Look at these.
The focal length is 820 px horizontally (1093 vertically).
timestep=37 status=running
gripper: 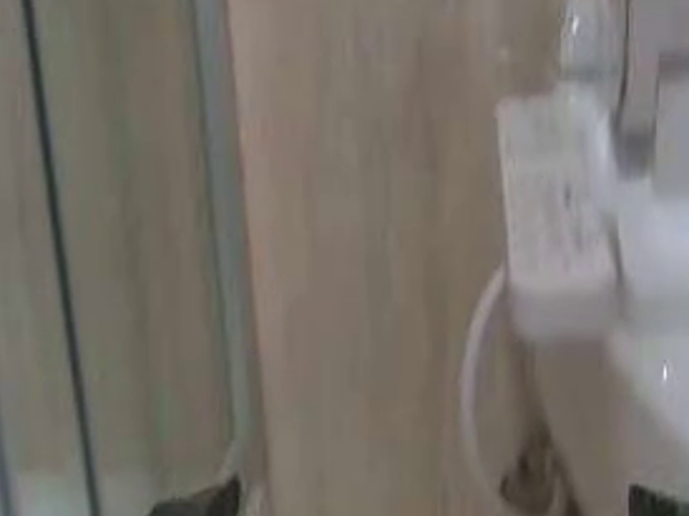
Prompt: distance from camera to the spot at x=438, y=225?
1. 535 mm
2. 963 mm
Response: 2

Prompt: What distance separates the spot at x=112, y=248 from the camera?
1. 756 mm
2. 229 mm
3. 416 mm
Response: 1

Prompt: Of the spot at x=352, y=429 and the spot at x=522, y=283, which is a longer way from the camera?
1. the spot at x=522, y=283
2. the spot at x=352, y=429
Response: 2

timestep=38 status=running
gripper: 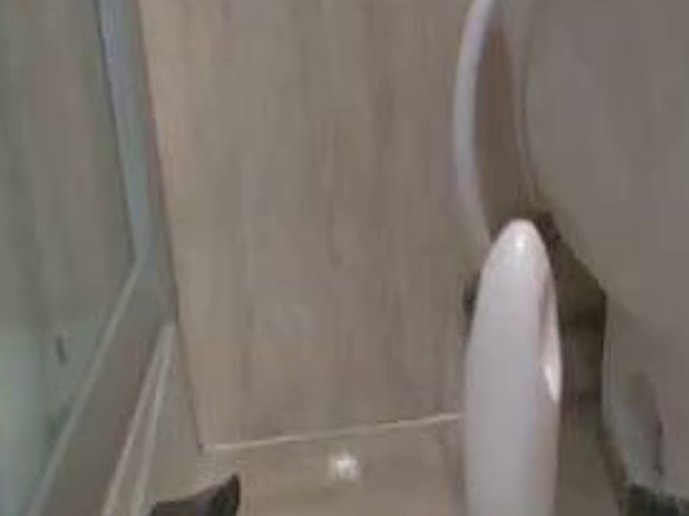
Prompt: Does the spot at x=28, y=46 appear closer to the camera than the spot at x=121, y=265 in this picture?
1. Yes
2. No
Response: 1

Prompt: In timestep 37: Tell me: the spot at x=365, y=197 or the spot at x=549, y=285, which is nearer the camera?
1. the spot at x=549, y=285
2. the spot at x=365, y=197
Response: 1

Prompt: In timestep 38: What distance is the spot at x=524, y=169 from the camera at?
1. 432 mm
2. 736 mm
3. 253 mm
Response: 2

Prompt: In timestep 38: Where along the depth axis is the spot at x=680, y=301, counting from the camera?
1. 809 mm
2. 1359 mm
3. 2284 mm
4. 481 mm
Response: 4

